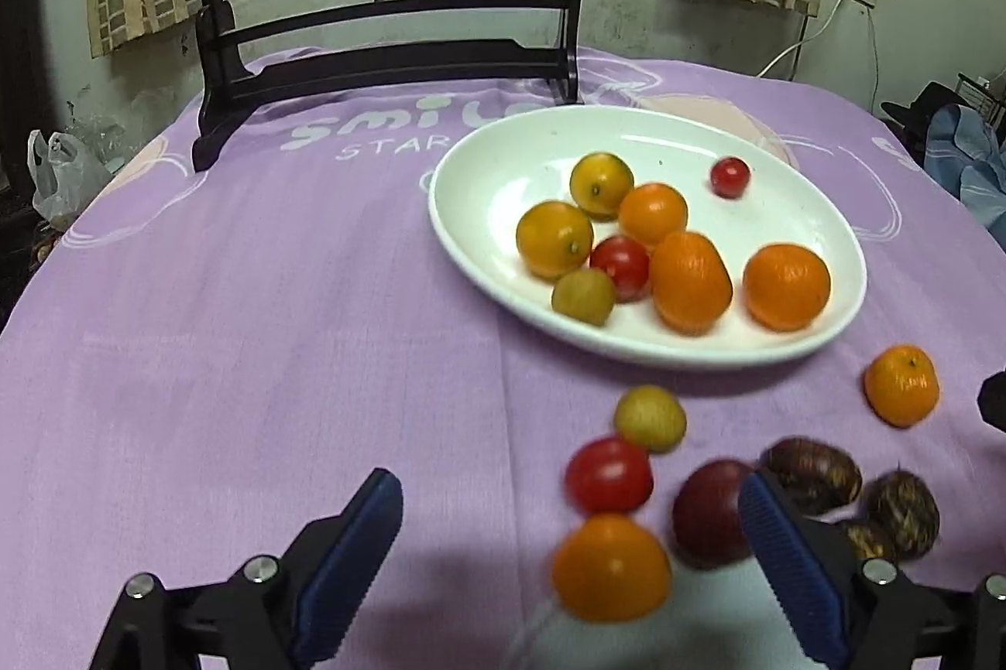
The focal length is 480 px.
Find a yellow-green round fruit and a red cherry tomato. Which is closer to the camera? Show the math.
Yellow-green round fruit: pixel (650, 418), depth ≈ 17.1 cm
Red cherry tomato: pixel (608, 475), depth ≈ 15.1 cm
Depths: 15.1 < 17.1
Answer: red cherry tomato
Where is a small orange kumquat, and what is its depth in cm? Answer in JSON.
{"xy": [612, 567], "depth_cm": 12.6}
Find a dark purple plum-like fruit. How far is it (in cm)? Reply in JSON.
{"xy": [709, 511], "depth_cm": 13.9}
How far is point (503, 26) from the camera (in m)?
0.85
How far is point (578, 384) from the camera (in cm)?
20.0
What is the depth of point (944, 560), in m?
0.15
